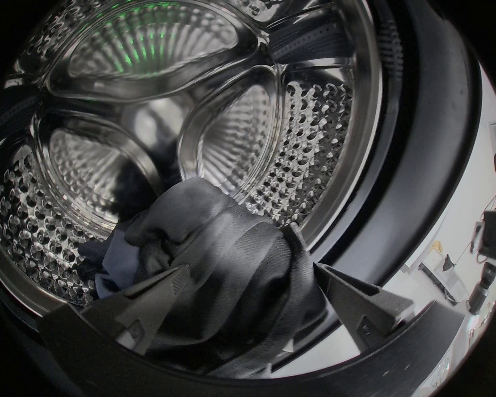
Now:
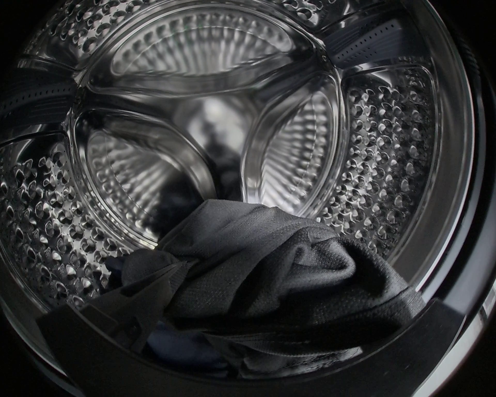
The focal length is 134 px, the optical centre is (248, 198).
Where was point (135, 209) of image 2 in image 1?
[94, 196]
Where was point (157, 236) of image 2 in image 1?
[116, 218]
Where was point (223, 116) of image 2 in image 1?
[162, 113]
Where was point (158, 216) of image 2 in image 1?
[114, 200]
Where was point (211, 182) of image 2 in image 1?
[154, 168]
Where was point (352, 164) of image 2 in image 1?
[282, 150]
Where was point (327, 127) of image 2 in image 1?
[263, 116]
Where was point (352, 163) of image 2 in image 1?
[283, 149]
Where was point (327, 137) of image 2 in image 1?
[263, 124]
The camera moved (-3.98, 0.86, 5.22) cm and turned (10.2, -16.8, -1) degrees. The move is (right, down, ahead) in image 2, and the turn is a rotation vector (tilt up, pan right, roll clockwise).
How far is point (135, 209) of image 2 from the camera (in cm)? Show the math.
In image 1: (94, 196)
Lens distortion: too large to triangulate
Estimated depth ≈ 19.4 cm
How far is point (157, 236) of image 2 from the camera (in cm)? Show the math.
In image 1: (116, 218)
Lens distortion: too large to triangulate
Estimated depth ≈ 22.3 cm
